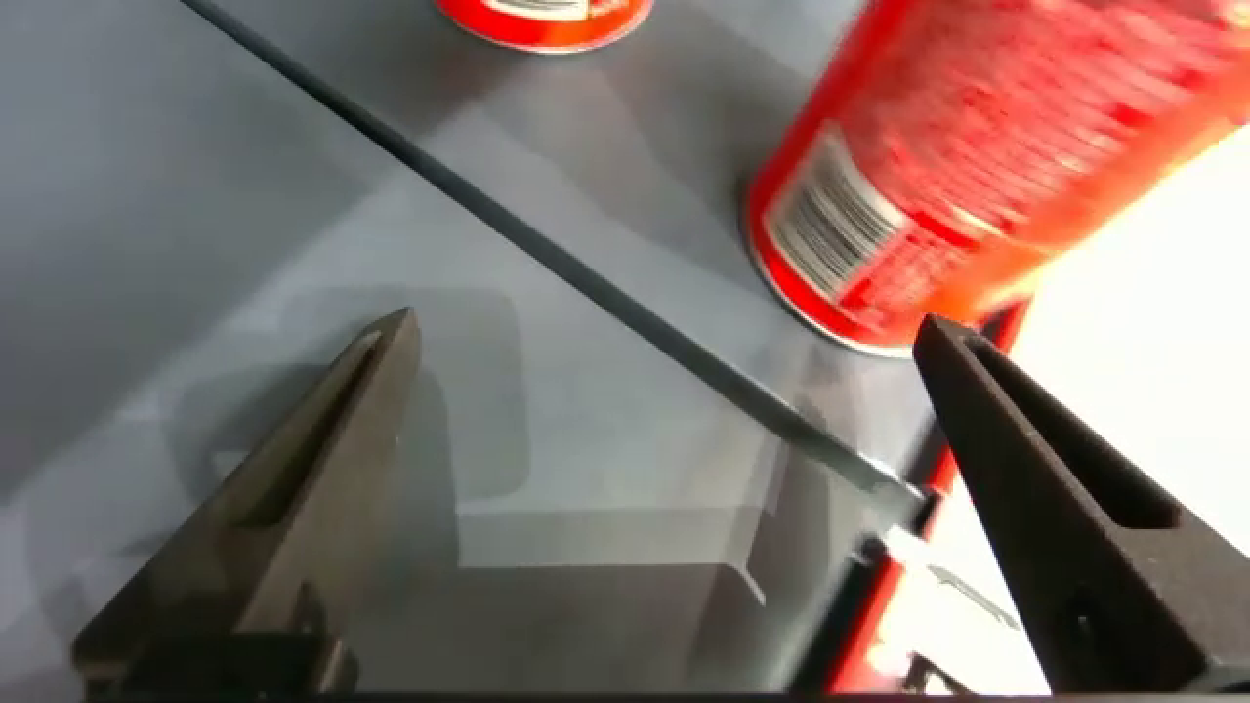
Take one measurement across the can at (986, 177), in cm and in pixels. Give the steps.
True span ~ 7.7 cm
Opposite edges: (756, 177), (1161, 177)
Span in the image = 1161 - 756 = 405 px
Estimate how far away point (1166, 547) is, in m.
0.076
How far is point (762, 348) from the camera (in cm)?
14.8
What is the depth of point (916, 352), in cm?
12.6
